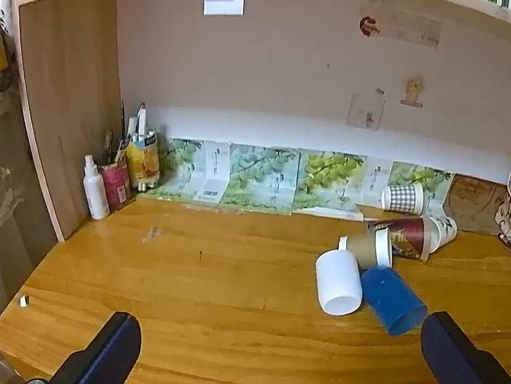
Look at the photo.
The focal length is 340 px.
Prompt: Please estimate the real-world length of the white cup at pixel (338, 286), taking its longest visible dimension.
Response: close to 10.2cm

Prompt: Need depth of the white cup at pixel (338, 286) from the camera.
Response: It's about 46.7cm away.

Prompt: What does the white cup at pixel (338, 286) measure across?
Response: The white cup at pixel (338, 286): about 6.3cm.

